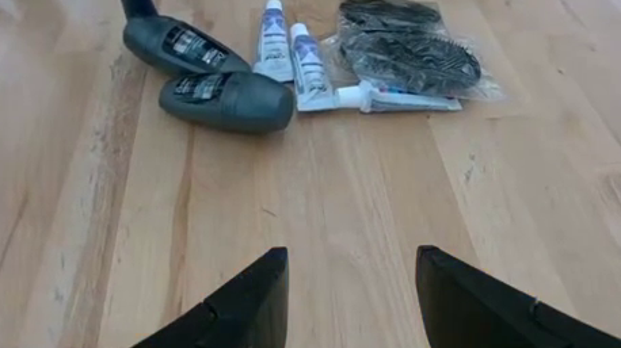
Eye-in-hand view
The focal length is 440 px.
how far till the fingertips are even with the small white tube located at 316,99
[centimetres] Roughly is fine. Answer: 26
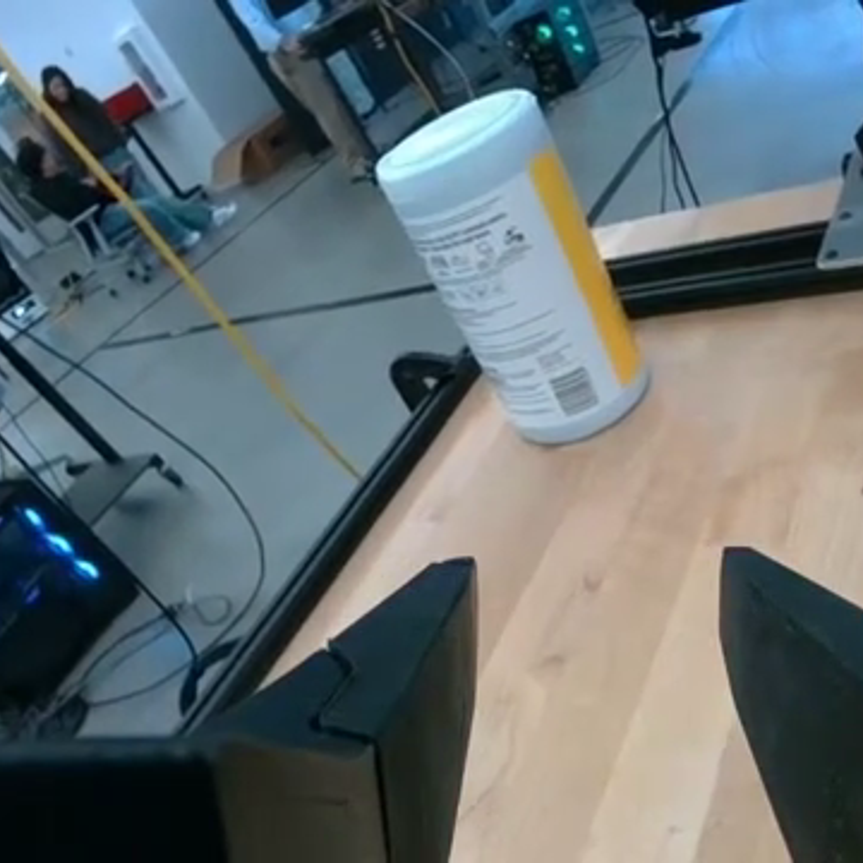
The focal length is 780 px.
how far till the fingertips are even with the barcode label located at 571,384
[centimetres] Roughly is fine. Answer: 39
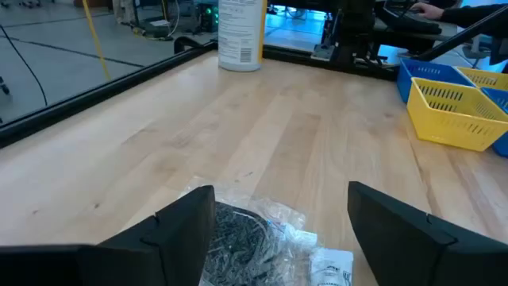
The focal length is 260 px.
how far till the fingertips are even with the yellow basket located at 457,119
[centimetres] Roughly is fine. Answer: 25
